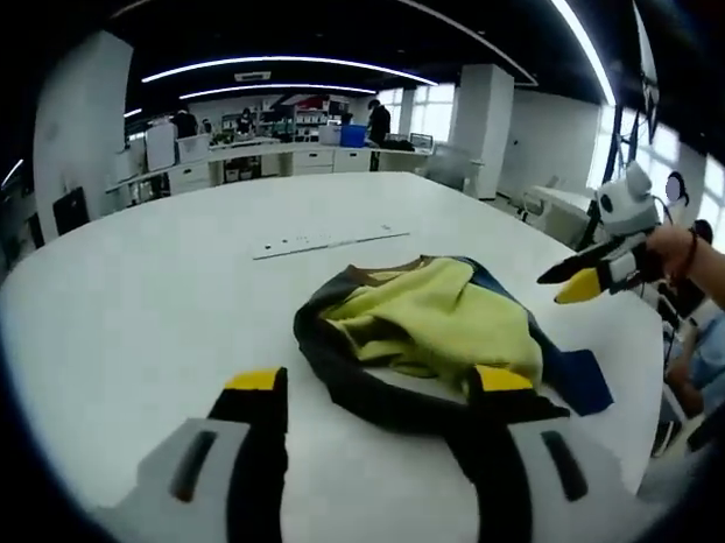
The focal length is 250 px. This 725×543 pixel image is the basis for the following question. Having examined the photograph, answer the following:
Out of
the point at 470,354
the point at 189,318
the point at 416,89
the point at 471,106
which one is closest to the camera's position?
the point at 470,354

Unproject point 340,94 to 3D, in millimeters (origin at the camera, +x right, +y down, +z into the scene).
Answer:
(-677, -4935, 5587)

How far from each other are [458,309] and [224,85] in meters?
6.685

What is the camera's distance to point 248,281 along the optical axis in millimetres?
311

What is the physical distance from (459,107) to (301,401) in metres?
4.895

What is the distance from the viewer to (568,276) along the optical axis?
21.7 cm

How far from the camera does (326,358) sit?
16.9 cm

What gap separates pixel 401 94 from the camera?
16.894 ft

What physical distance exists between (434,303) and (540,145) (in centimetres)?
501.7

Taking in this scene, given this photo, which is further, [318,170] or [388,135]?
[388,135]

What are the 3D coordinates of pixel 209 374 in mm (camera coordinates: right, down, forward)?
(-145, 97, 183)

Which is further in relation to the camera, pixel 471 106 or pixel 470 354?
pixel 471 106

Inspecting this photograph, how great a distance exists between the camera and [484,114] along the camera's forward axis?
3.116m

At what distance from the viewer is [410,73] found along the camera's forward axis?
13.475ft

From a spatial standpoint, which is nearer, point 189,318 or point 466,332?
point 466,332

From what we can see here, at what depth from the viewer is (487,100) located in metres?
2.941

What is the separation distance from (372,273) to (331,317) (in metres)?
0.124

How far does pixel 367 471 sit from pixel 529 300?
1.057 ft

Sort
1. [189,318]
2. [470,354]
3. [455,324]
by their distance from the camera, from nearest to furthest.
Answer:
[470,354] → [455,324] → [189,318]

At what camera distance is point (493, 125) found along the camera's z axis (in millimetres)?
3190

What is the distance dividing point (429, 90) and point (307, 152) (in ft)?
15.545

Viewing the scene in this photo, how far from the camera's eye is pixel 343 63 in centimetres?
366.0

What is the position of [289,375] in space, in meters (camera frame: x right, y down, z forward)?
(-0.066, 0.093, 0.198)
